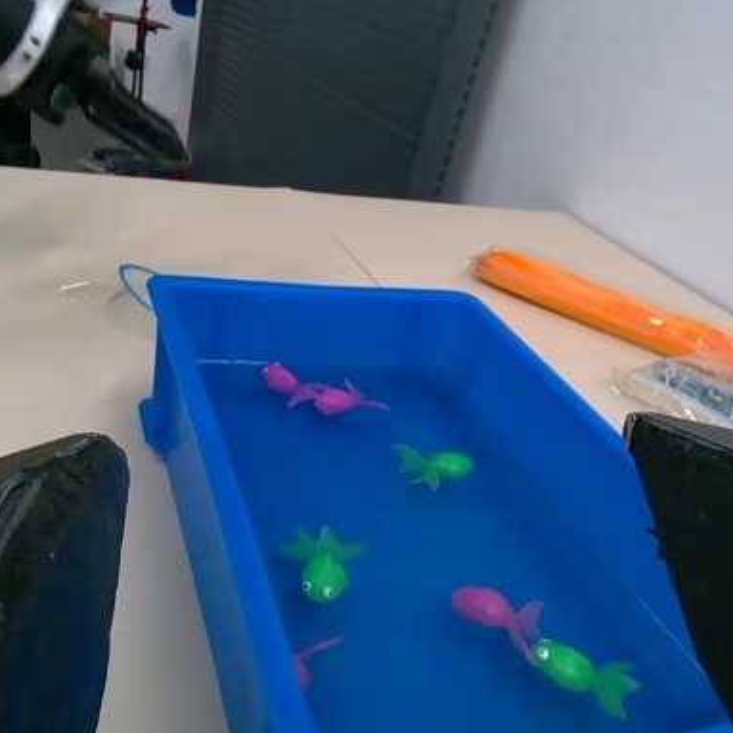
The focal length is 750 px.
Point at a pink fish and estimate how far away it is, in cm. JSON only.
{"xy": [479, 605], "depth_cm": 28.7}
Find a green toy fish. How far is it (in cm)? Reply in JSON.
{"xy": [322, 557], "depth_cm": 30.0}
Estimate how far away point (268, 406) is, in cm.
40.2
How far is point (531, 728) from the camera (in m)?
0.261
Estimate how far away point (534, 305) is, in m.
0.663
